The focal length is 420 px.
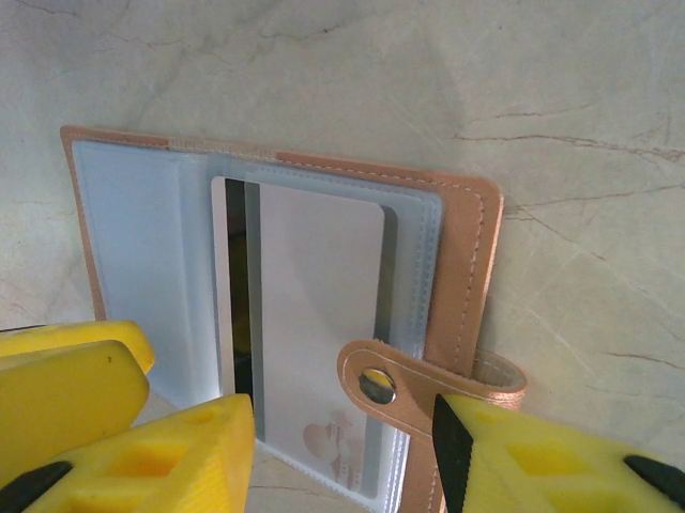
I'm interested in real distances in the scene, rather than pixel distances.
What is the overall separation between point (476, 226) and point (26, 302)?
25.4 cm

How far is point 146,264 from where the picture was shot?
0.460 feet

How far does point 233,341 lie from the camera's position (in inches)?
5.18

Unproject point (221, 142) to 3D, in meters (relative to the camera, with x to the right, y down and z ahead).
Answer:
(-0.035, -0.035, 0.126)

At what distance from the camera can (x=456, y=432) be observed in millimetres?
76

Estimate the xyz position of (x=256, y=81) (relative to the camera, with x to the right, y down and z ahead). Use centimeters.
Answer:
(-2.2, -4.8, 11.3)

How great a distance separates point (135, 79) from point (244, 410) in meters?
0.115

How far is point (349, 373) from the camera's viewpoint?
0.346ft

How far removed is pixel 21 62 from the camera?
170 mm

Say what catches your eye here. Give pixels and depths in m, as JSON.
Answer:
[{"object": "card holder", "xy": [459, 257], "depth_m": 0.092}, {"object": "snap strap", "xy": [412, 384], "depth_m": 0.095}, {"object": "white credit card", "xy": [321, 299], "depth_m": 0.109}]

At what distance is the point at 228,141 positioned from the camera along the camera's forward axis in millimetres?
124

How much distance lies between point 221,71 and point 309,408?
0.100m

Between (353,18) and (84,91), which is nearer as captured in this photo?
(353,18)

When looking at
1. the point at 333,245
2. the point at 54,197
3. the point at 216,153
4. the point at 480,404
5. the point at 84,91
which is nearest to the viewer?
the point at 480,404

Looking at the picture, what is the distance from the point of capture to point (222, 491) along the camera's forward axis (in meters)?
0.070

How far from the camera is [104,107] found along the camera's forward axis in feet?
0.492

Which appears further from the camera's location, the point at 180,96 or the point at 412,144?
the point at 180,96
